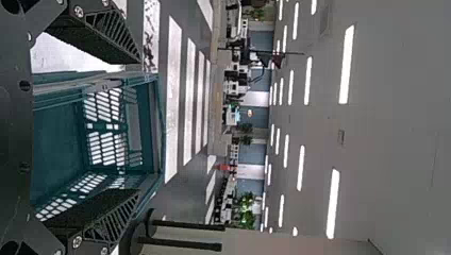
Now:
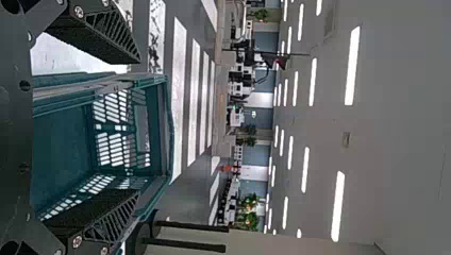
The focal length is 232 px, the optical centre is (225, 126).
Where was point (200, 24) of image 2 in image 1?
[195, 24]
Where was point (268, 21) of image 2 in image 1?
[264, 20]
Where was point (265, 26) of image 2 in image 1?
[260, 24]
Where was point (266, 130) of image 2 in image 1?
[262, 129]
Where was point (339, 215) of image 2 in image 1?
[334, 212]
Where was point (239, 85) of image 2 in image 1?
[235, 84]
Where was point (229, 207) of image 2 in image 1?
[225, 206]
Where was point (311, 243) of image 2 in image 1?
[306, 241]
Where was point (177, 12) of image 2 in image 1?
[171, 11]
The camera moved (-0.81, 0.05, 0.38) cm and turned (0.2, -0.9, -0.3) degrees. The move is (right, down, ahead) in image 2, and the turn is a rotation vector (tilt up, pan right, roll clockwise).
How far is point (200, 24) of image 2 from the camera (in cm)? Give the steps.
In image 1: (195, 24)
Lens distortion: small
Corrected for the turn = (195, 24) rotated by (-0.2, 0.9, 0.3) degrees = (199, 25)
Parallax in x = 199 - 200 = -1 px, too small to triangulate
Estimated depth ~ 434.4 cm
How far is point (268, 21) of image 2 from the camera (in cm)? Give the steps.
In image 1: (264, 20)
Lens distortion: small
Corrected for the turn = (264, 20) rotated by (-0.2, 0.9, 0.3) degrees = (268, 21)
Parallax in x = 268 - 268 = 0 px, too small to triangulate
Estimated depth ~ 1281.1 cm
